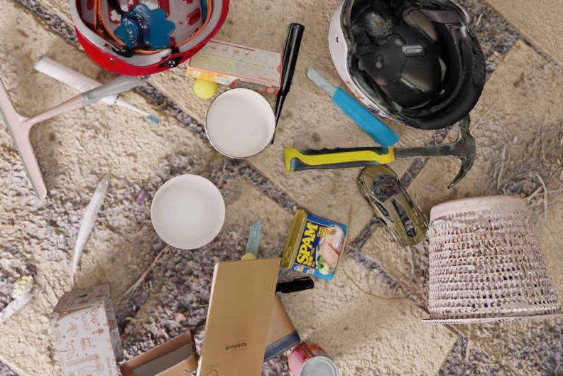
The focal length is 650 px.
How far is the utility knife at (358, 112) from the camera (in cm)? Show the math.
Opposite edges: (307, 67), (394, 144)
Physical size across the line of sight ≈ 20.2 cm
Size in pixels = √((394 − 307)² + (144 − 67)²) = 116 px
Depth = focal length × physical size / size in pixels = 650 × 20.2 / 116 = 113.2 cm
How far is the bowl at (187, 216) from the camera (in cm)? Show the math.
Opposite edges: (189, 174), (189, 249)
Physical size across the line of sight ≈ 12.3 cm
Size in pixels = 249 − 174 = 75 px
Depth = focal length × physical size / size in pixels = 650 × 12.3 / 75 = 106.6 cm
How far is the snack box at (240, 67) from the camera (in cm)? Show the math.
Opposite edges: (188, 59), (281, 79)
Physical size across the line of sight ≈ 15.8 cm
Size in pixels = √((281 − 188)² + (79 − 59)²) = 95 px
Depth = focal length × physical size / size in pixels = 650 × 15.8 / 95 = 108.1 cm
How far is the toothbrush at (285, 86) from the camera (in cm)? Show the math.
Opposite edges: (299, 24), (274, 134)
Physical size across the line of sight ≈ 19.5 cm
Size in pixels = √((299 − 274)² + (134 − 24)²) = 113 px
Depth = focal length × physical size / size in pixels = 650 × 19.5 / 113 = 112.2 cm
